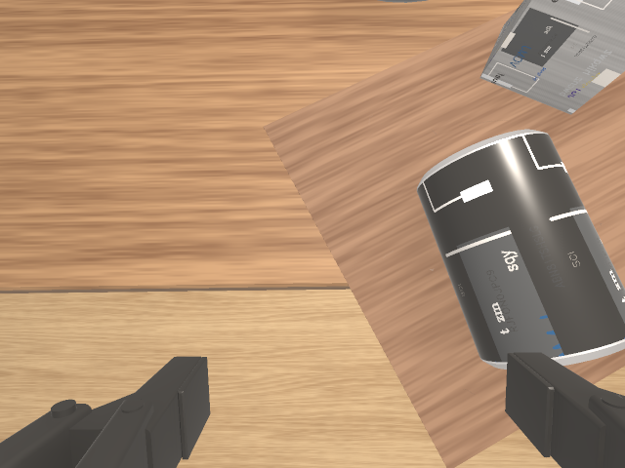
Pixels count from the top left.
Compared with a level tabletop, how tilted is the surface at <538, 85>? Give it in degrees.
90

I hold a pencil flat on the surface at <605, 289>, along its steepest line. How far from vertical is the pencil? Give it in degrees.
72

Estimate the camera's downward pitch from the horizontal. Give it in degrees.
77

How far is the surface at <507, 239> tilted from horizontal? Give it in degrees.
32

